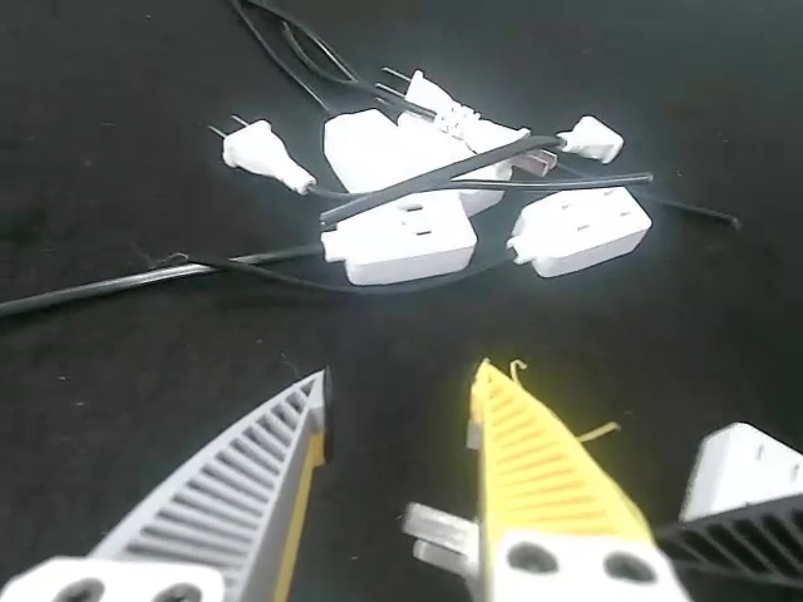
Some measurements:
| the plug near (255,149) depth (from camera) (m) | 0.23 |
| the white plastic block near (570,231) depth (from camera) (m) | 0.23 |
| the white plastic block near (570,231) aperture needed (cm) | 3 |
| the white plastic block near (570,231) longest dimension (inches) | 2 |
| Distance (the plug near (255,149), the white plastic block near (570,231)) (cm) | 13 |
